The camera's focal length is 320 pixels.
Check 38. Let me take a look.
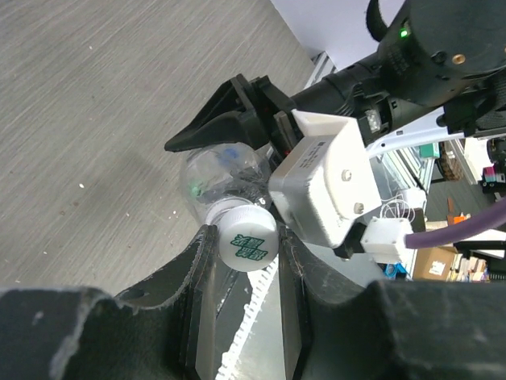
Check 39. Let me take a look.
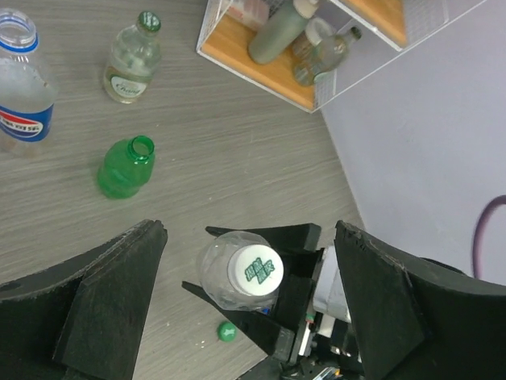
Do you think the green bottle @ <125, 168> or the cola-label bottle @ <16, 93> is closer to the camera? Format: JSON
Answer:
{"answer": "cola-label bottle"}
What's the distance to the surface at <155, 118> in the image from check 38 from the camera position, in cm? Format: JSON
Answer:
{"answer_cm": 43.5}
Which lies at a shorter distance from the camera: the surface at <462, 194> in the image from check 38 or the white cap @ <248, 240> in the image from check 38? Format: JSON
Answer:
{"answer": "white cap @ <248, 240> in the image from check 38"}
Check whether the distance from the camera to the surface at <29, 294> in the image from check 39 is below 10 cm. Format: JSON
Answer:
{"answer": true}
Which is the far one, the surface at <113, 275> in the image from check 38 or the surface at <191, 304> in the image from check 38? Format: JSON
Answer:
{"answer": "surface at <113, 275> in the image from check 38"}
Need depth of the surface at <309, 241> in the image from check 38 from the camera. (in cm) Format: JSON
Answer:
{"answer_cm": 15.2}
